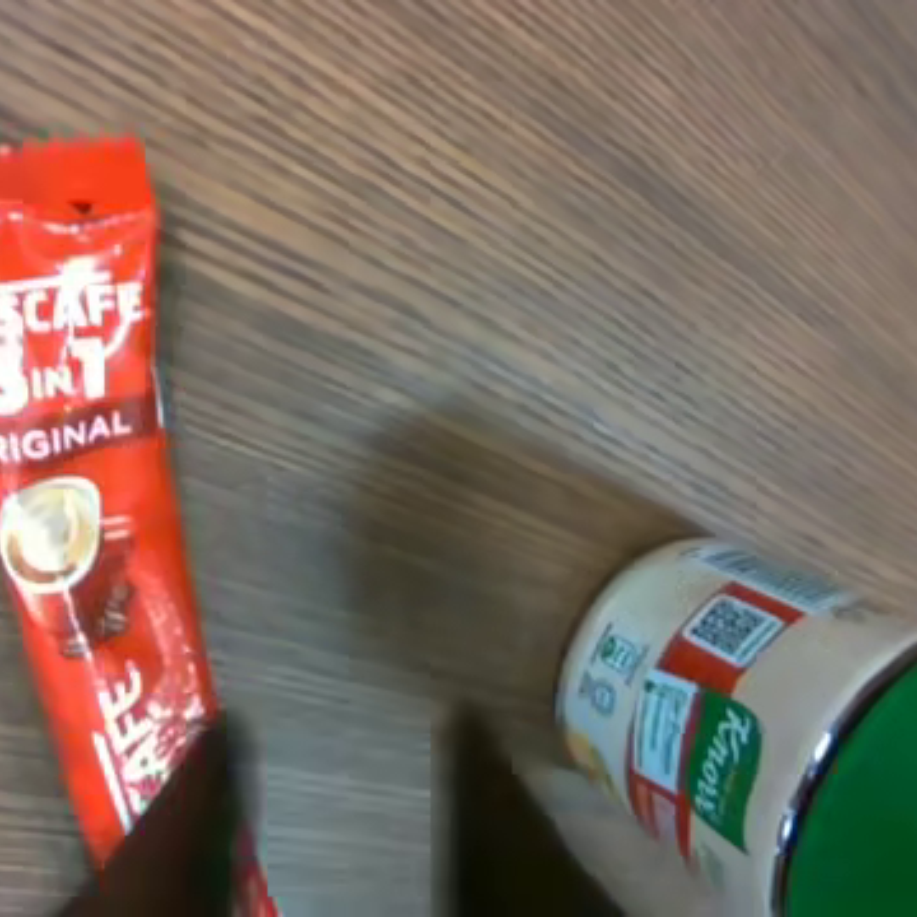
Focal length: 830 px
The side-to-side move that centers the gripper on the small round container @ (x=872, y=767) is 8.3 cm to the right.
In end-effector coordinates, the vertical delta from the gripper's pointing axis to the small round container is 2.8 cm down.
The small round container appears at a camera distance of 12.9 cm.
